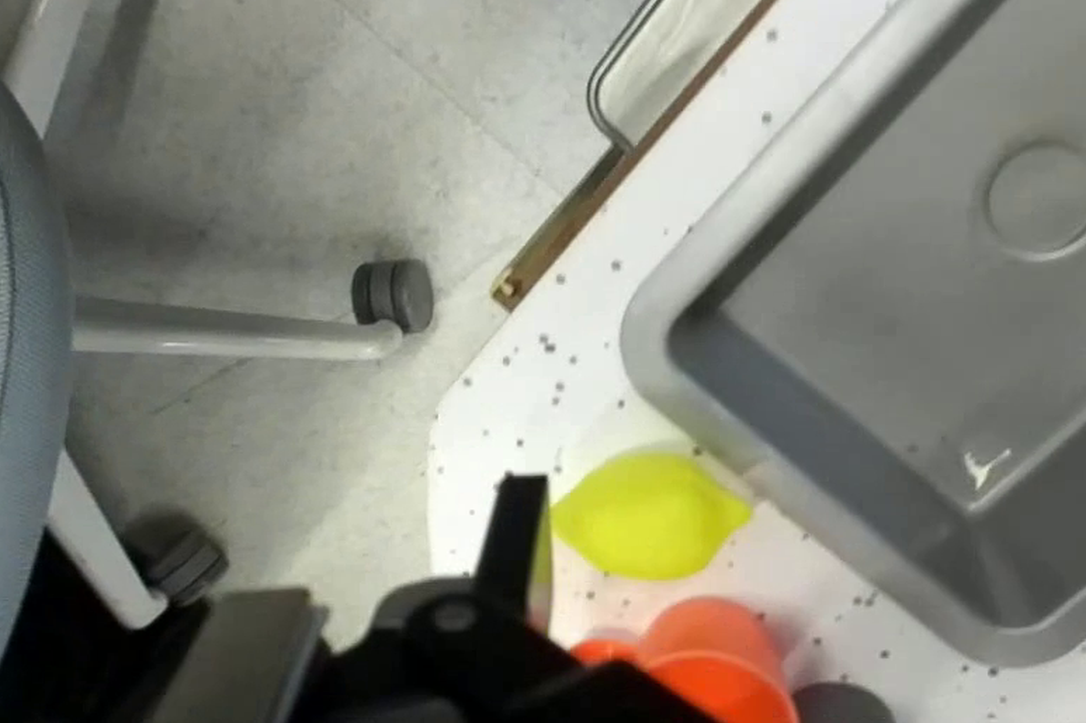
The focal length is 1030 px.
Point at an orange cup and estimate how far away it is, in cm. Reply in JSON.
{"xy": [707, 653], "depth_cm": 30.6}
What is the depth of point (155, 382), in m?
0.95
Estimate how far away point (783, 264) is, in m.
0.35
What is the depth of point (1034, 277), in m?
0.35
